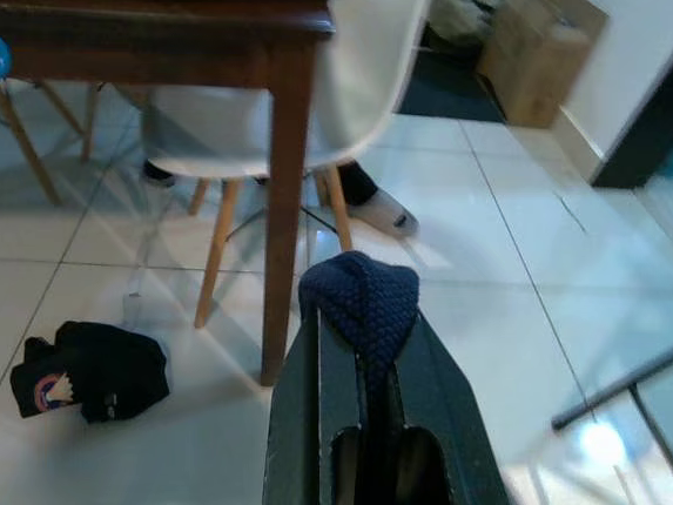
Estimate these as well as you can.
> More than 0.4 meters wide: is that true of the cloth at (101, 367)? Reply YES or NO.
NO
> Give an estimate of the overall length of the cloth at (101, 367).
27.0 centimeters
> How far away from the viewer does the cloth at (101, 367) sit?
88.5 centimeters
